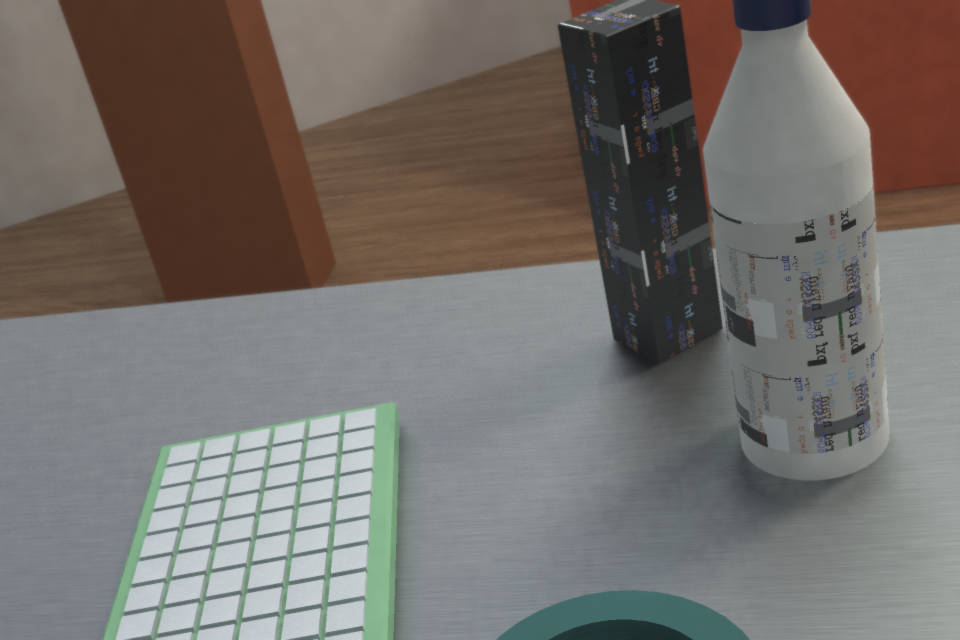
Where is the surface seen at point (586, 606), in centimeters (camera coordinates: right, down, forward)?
(3.9, 10.5, 49.3)

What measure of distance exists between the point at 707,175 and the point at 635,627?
0.640ft

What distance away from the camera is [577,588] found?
575mm

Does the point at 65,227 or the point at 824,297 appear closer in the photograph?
the point at 824,297

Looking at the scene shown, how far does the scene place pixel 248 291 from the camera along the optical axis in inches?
99.39

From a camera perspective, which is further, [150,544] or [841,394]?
[150,544]

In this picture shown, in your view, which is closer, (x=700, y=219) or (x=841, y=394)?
(x=841, y=394)

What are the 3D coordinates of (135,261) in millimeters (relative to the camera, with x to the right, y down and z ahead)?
(-734, -125, 2853)

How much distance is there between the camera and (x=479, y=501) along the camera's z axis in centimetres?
64.3

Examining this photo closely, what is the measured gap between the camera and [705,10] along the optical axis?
2314 mm

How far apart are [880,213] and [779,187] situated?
192.6cm

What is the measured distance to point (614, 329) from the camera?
29.15 inches

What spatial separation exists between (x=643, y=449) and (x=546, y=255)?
6.049 feet

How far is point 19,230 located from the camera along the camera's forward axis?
10.346ft

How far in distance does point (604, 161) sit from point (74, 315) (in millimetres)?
427

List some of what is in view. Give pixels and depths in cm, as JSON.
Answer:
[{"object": "bottle", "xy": [797, 253], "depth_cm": 54.9}]

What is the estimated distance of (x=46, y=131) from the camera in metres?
3.137

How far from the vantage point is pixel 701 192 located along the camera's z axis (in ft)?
2.272
